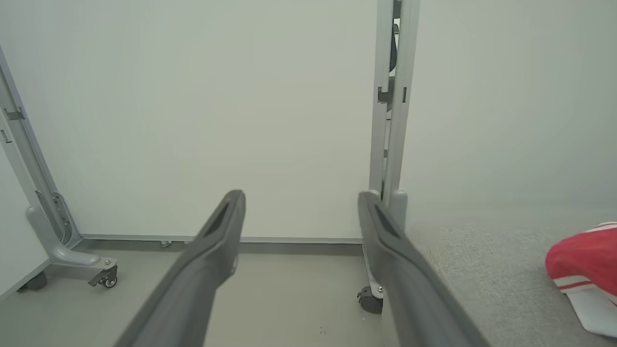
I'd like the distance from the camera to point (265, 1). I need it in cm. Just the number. 61
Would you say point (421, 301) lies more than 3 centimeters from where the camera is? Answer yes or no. Yes
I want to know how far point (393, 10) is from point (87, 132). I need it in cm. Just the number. 84
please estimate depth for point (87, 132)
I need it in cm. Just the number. 74
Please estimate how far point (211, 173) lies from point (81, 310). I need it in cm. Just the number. 51
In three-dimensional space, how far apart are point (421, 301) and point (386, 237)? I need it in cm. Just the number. 2
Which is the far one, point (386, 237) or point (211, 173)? point (211, 173)
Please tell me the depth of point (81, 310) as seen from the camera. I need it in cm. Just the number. 70
